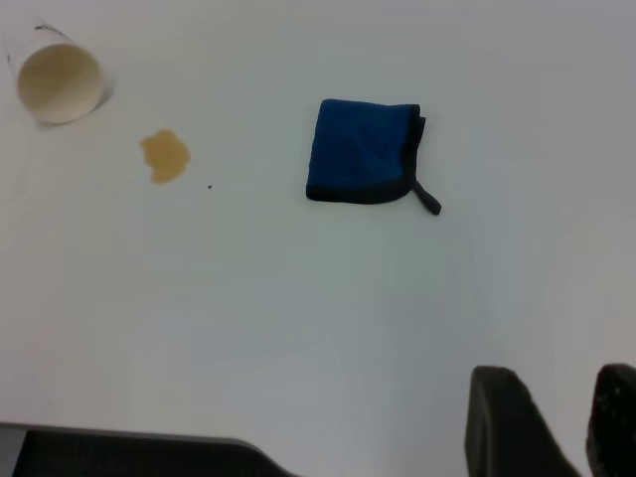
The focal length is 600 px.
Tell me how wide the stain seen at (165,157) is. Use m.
Maybe 0.05 m.
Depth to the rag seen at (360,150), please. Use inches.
Estimated at 23 in.
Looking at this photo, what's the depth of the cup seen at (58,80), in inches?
I'd estimate 25 in.
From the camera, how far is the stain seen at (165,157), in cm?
62 cm, roughly.
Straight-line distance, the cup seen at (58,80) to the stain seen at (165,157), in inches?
approx 5 in
